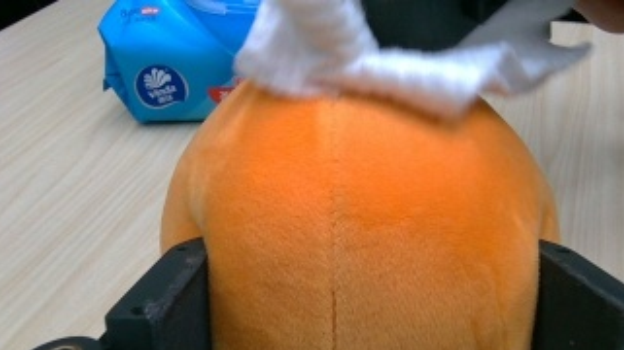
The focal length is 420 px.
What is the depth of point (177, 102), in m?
0.281
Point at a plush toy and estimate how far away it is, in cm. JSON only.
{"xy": [360, 195], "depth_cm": 6.9}
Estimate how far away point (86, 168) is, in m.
0.277
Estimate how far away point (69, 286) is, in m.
0.215
